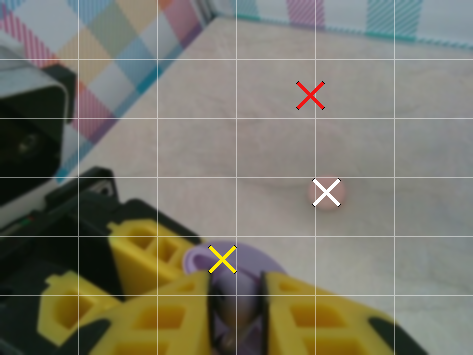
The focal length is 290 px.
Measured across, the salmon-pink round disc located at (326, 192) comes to 4.9 centimetres.
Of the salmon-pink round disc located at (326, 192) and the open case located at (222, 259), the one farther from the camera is the salmon-pink round disc.
